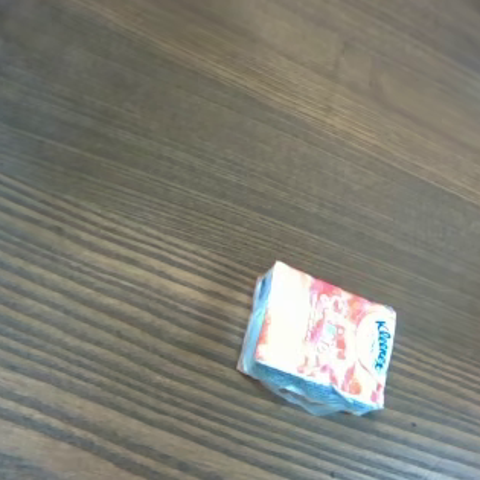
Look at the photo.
Prompt: I'd like to know the width of the small red box at [322, 342].
A) 0.13 m
B) 0.07 m
C) 0.23 m
D) 0.04 m
Response: B) 0.07 m

